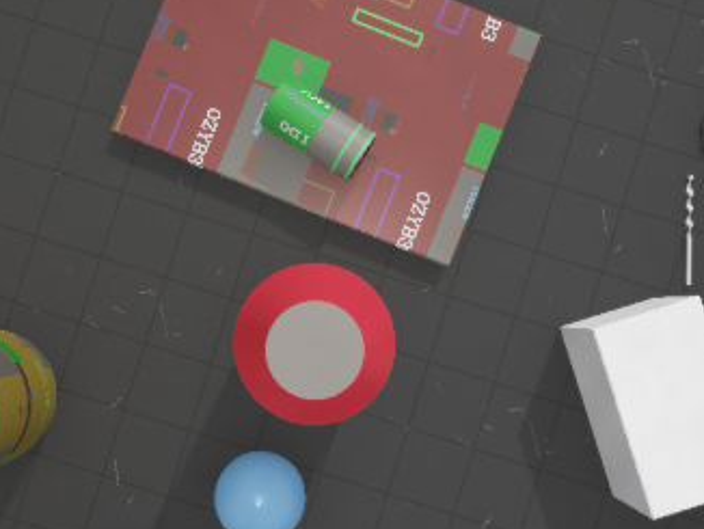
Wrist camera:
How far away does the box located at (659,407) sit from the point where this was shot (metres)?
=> About 0.353 metres
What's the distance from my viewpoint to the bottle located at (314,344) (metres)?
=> About 0.238 metres
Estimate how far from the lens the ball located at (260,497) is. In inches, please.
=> About 13.6 inches
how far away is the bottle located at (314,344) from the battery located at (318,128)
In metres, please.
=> About 0.153 metres
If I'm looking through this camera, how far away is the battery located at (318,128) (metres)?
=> About 0.364 metres
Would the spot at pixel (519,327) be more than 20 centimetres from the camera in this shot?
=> Yes
